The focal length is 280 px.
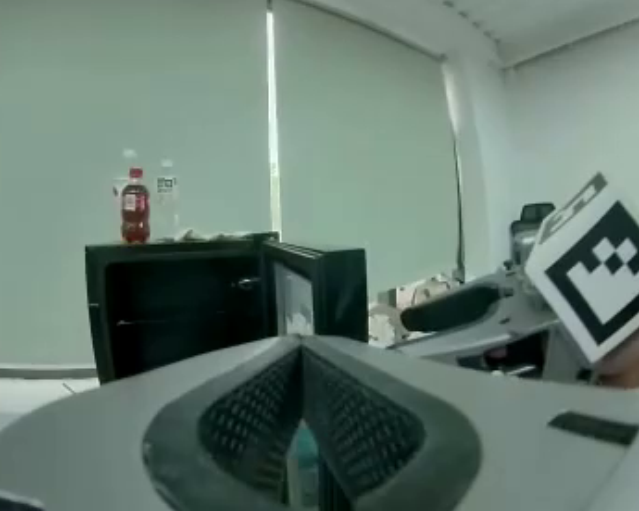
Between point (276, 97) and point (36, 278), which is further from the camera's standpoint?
point (276, 97)

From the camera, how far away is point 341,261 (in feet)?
0.773

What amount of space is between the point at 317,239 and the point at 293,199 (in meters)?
0.264

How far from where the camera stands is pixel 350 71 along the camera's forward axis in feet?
5.212

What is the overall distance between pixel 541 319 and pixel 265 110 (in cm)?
146.8

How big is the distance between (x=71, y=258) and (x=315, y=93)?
152.6cm

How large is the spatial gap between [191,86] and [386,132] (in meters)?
1.278

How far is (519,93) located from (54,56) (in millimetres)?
3924

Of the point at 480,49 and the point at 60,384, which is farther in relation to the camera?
the point at 480,49

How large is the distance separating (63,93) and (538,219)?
3.516m

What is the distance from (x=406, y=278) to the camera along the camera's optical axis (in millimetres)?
1950

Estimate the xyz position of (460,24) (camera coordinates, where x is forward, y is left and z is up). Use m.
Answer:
(1.894, -1.363, 2.026)

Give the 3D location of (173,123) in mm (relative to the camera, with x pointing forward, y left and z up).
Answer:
(1081, 673, 593)

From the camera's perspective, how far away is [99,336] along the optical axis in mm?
433

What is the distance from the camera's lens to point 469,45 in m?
2.063

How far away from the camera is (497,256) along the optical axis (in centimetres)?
227.8

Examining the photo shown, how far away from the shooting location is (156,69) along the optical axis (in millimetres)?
996

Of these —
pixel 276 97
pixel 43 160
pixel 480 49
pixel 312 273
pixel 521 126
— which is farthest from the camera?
pixel 521 126

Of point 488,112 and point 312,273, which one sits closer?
point 312,273

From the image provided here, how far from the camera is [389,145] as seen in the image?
1.793 meters

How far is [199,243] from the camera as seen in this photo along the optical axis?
535 mm

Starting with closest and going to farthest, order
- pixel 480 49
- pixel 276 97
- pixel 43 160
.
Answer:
pixel 43 160 < pixel 276 97 < pixel 480 49

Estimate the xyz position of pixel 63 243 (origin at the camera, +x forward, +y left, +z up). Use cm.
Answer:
(90.3, 105.3, 0.2)
